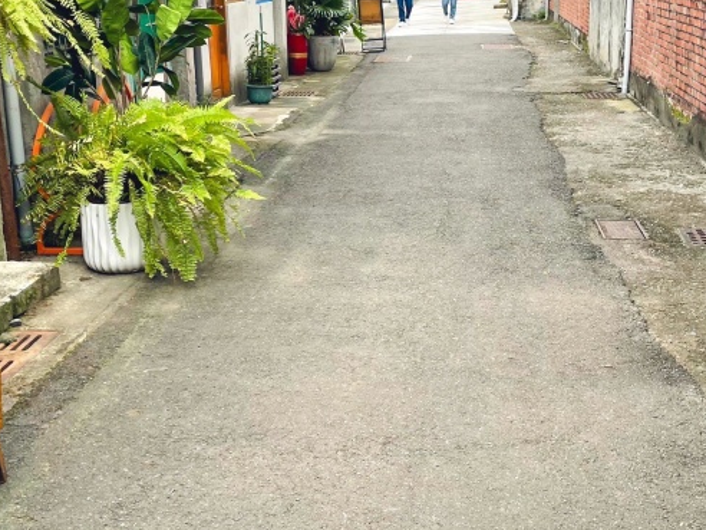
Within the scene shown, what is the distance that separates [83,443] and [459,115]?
8727 mm

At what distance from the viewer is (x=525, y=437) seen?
4.25m

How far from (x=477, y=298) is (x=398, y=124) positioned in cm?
621

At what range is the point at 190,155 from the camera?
6236 mm

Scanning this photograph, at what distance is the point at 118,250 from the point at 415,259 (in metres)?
1.90

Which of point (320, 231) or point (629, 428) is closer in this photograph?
point (629, 428)

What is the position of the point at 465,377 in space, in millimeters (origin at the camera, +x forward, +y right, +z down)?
(4856, 526, 517)

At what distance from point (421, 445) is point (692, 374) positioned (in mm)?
1456

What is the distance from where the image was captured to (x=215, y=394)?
4755 millimetres

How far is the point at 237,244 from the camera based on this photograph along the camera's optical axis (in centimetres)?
716

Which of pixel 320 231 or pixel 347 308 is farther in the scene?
pixel 320 231

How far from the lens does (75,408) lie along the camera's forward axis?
15.3 feet

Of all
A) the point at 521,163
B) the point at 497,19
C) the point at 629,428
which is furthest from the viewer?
the point at 497,19

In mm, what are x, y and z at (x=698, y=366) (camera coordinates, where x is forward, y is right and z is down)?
(4892, 1625, 474)

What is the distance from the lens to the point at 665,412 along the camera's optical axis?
14.5 feet

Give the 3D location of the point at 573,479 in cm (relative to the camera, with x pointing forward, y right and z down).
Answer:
(391, 82, 79)

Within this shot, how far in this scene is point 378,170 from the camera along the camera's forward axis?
371 inches

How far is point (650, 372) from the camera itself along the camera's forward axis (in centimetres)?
485

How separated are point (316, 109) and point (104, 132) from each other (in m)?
7.09

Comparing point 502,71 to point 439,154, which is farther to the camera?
point 502,71

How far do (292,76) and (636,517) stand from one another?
45.2ft

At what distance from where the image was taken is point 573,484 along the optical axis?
3.87 meters

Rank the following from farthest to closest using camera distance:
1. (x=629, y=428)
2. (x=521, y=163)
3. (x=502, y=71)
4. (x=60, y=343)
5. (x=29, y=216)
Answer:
(x=502, y=71), (x=521, y=163), (x=29, y=216), (x=60, y=343), (x=629, y=428)
